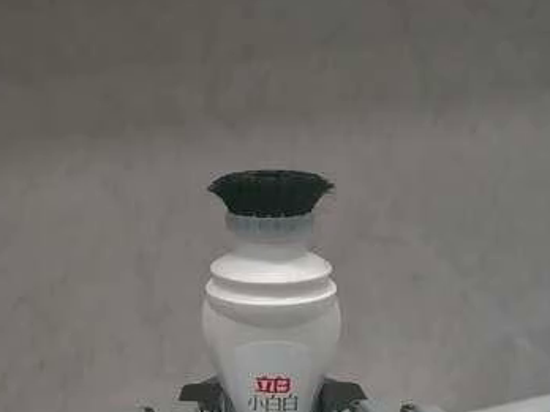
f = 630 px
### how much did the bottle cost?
can't tell from the photo

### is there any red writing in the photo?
yes, there are red characters on the label.

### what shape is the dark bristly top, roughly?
round and flared outward

### Which of these two is further from the camera: the surface at (274, 305), the surface at (182, 142)?
surface at (182, 142)

### How far away does the white bottle near (271, 327) sit from the point where this was shot in cm?
18

